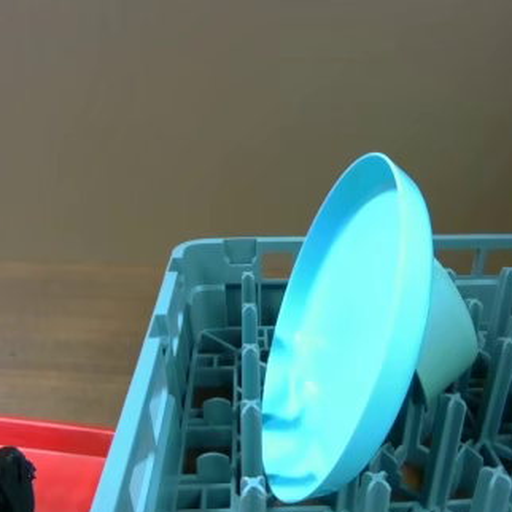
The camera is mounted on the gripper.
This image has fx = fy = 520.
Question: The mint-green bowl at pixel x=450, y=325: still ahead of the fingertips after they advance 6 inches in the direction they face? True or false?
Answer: True

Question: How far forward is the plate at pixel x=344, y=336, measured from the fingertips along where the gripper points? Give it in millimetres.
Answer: Around 207 millimetres to go.

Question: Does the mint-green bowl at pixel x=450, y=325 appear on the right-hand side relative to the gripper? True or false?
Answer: True

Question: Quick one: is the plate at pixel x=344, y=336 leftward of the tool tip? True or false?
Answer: False

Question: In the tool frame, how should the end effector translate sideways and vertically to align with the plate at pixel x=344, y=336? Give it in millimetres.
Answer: The alignment correction needed for the plate at pixel x=344, y=336 in the tool frame is 42 millimetres right and 91 millimetres down.

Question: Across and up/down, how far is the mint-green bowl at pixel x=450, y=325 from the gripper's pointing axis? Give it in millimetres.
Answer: Move the gripper 105 millimetres right and 81 millimetres down.

